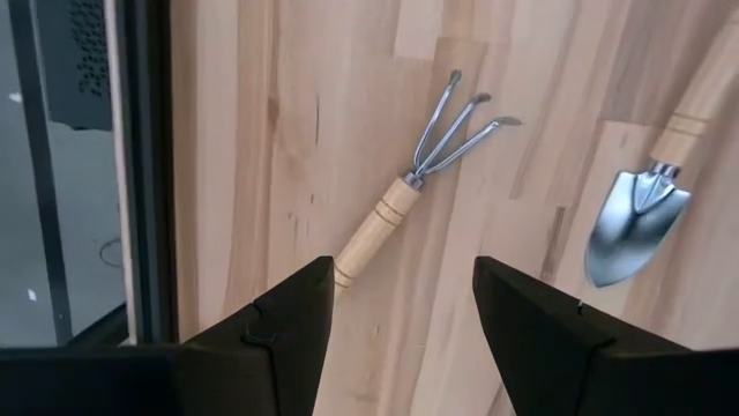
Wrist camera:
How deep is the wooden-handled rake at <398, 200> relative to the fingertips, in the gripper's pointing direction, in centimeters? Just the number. 10.5
